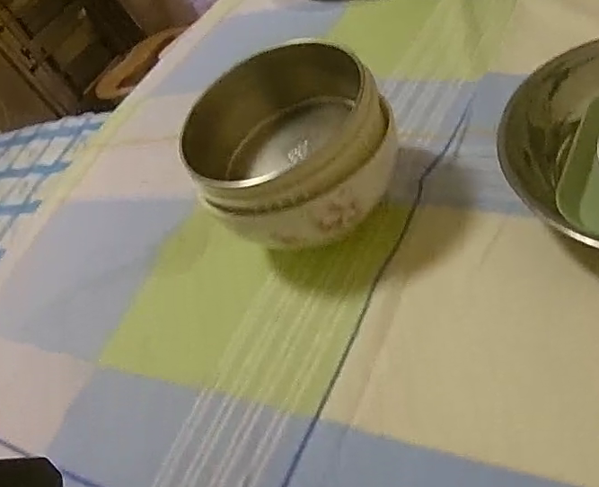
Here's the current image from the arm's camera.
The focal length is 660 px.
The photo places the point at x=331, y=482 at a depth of 28 centimetres.
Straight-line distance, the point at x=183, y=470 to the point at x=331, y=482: 8 centimetres.
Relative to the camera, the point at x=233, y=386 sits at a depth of 35 centimetres.
